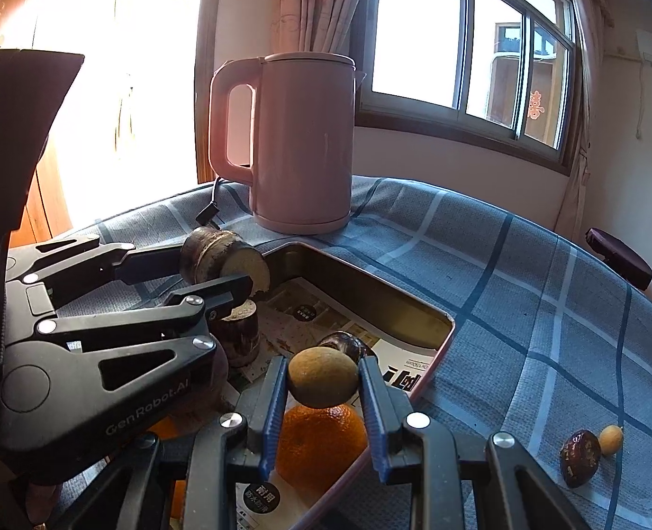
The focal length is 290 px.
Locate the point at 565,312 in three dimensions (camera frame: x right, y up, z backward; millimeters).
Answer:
(278, -47, -249)

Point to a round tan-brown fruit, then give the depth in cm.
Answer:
(323, 377), 10.1 cm

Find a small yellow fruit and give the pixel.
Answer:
(611, 440)

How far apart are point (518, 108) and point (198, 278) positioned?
1.927 metres

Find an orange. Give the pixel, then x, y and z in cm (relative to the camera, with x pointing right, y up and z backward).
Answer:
[320, 443], at (-0.2, -7.5, -10.5)

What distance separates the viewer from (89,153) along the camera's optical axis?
84.3cm

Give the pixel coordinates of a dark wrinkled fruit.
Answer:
(580, 451)

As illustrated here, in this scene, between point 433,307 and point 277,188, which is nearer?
point 433,307

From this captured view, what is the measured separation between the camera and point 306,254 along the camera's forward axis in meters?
0.244

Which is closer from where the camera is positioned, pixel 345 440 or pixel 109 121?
pixel 345 440

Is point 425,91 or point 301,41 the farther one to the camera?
point 425,91

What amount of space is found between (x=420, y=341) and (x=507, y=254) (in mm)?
210

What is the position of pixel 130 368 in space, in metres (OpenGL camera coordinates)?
(-0.058, -0.029, -0.068)

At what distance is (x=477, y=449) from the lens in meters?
0.061

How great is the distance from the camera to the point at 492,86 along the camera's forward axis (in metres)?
1.197

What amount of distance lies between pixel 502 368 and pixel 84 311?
1.235 ft

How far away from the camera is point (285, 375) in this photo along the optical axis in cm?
10.5

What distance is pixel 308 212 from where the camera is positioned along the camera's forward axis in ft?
1.168

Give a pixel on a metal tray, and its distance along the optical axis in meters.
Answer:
(367, 295), 0.217 meters

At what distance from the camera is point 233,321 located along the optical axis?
0.169 metres

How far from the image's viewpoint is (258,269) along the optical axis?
0.533ft

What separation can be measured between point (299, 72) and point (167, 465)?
1.135ft
